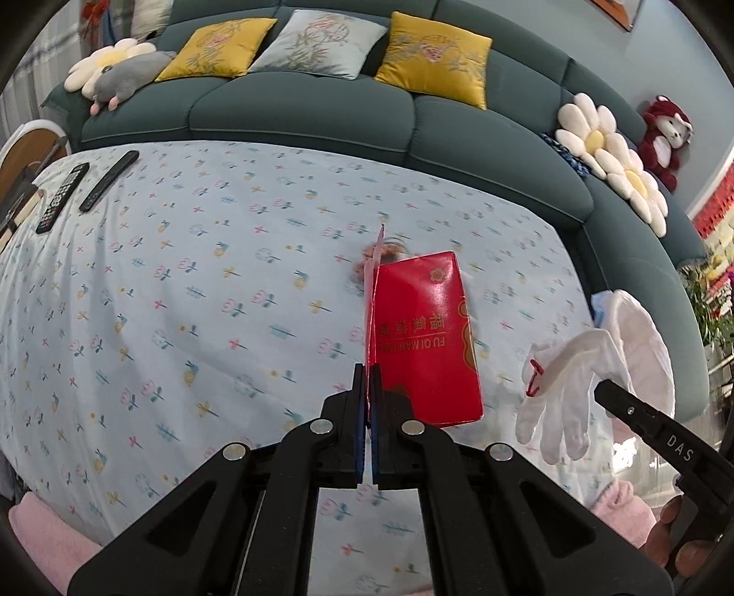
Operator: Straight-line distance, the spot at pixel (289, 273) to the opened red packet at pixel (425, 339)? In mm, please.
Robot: 179
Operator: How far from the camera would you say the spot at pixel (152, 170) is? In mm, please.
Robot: 318
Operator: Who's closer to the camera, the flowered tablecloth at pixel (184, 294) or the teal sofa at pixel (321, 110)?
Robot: flowered tablecloth
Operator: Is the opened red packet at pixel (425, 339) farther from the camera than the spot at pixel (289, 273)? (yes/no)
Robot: no
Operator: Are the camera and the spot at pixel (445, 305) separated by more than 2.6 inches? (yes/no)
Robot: yes
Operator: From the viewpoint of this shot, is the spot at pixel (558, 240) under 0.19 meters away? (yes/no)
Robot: no
